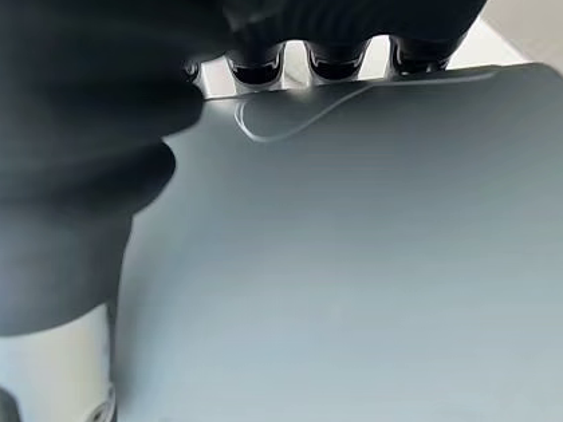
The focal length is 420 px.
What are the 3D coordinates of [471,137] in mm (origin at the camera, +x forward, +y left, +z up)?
(92, -42, 16)

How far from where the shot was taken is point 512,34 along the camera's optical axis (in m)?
0.284

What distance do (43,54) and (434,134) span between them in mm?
75

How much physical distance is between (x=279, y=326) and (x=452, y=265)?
0.133ft

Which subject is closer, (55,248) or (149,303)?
(55,248)

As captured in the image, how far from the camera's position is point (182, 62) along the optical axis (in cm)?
6.1

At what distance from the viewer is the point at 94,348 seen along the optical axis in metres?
0.080

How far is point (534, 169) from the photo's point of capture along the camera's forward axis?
3.58 inches

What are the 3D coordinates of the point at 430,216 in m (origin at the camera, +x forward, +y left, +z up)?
(0.093, -0.033, -0.001)

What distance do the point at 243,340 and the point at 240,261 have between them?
0.018 m

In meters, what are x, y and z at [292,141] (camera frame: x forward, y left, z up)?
(0.094, -0.003, 0.016)

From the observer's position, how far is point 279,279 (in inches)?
3.68

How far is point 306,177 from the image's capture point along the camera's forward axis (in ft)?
0.304

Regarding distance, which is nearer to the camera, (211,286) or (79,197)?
(79,197)

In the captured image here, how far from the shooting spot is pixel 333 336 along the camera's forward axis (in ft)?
0.304

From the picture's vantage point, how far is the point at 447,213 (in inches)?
3.65

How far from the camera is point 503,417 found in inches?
3.60

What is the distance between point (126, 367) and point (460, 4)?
10.4 centimetres

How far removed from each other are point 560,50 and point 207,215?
0.273 metres

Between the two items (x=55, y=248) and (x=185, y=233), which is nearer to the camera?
(x=55, y=248)

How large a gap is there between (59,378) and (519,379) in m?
0.089
